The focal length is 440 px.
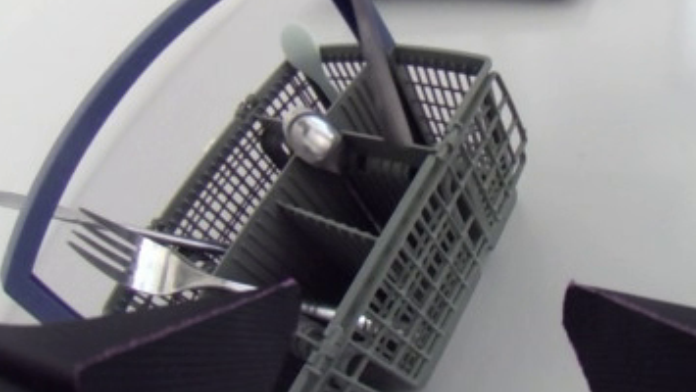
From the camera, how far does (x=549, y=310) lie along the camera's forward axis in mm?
236

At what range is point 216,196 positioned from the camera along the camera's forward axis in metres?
0.279

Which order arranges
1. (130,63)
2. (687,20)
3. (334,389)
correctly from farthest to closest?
(687,20), (334,389), (130,63)

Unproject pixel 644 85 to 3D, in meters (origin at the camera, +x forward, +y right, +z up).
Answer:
(0.294, 0.236, 0.092)

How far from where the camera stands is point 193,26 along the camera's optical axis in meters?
0.728

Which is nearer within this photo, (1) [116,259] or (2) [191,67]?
(1) [116,259]

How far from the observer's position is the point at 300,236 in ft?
0.775

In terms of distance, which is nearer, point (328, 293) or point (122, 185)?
point (328, 293)

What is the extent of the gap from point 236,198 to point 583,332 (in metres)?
0.243

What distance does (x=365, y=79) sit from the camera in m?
0.251

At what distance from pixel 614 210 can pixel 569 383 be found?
117 mm

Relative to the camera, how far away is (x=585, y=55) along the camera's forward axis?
0.340m

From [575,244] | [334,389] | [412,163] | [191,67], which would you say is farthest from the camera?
[191,67]

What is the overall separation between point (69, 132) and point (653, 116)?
35.8cm

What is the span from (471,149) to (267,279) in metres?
0.122

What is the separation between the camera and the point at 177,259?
196mm

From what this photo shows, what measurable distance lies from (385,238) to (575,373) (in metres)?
0.140

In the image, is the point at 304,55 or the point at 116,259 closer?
the point at 116,259

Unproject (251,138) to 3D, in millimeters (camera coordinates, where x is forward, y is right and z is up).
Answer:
(293, -65, 38)

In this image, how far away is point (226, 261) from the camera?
20.6 cm

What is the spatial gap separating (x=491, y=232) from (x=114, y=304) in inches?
9.00

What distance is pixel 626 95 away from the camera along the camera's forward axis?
0.297 meters

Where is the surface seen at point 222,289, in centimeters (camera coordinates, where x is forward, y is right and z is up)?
(20.3, -6.1, -4.3)
